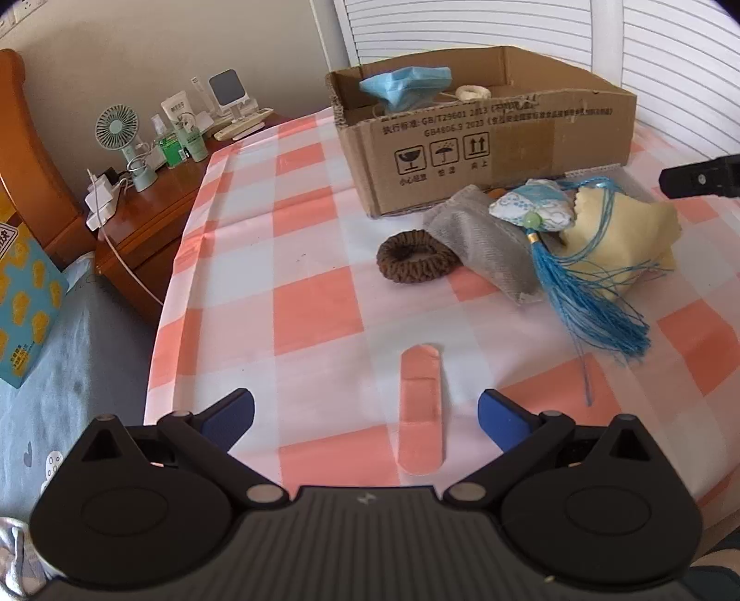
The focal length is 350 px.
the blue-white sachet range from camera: 16.7 cm
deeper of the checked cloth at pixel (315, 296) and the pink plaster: The checked cloth
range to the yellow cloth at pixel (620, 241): 14.4 cm
